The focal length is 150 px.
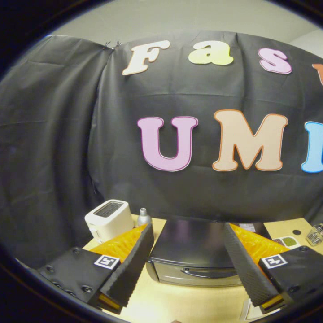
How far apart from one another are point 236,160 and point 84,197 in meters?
0.916

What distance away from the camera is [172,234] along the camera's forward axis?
0.359 metres

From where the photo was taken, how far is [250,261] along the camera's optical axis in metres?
0.057

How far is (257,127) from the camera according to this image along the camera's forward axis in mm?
533

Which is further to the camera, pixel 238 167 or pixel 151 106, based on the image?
pixel 151 106

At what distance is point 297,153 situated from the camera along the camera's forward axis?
1.573 ft

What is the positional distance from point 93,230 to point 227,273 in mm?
467

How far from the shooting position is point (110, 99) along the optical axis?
753mm

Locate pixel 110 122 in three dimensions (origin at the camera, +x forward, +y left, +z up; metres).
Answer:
(0.779, 0.298, 0.249)

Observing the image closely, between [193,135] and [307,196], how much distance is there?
73.3cm

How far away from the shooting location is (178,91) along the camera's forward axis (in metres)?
0.637

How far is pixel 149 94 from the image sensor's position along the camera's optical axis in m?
0.694

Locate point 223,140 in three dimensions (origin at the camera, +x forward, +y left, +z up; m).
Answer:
(0.596, -0.268, 0.110)

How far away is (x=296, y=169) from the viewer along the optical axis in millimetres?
489

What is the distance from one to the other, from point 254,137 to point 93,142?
0.876 meters

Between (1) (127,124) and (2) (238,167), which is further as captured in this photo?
(1) (127,124)

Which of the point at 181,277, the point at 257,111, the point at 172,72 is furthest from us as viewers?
the point at 172,72

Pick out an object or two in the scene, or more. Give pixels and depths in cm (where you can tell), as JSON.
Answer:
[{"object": "curved handle", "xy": [202, 273], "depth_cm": 21.4}, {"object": "white slot toaster", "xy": [109, 220], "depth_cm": 47.7}, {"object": "small grey bottle", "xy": [143, 217], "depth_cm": 50.9}, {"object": "pale wooden table", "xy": [176, 305]}, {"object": "clear glass jar", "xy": [318, 234]}]
